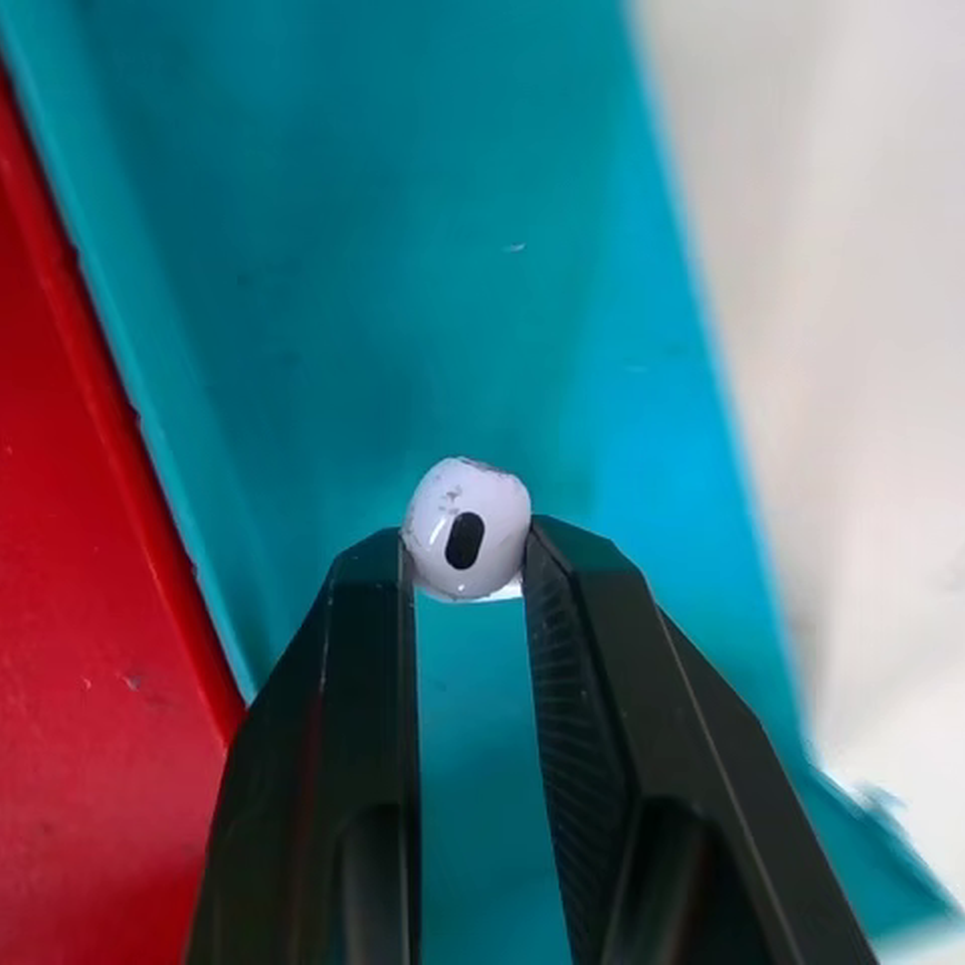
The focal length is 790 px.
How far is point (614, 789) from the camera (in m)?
0.061
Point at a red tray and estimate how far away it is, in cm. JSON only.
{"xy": [17, 708], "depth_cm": 12.8}
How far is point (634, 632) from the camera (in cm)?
7.0
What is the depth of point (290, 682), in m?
0.069
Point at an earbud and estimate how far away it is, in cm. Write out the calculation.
Position in the image: (467, 517)
Edges: (452, 597), (478, 463)
Size in the image = sqrt((478 - 452)**2 + (597 - 463)**2) = 136 px
Actual size ~ 1.7 cm
Depth = focal length * actual size / size in the image = 790 * 1.7 / 136 = 9.9 cm
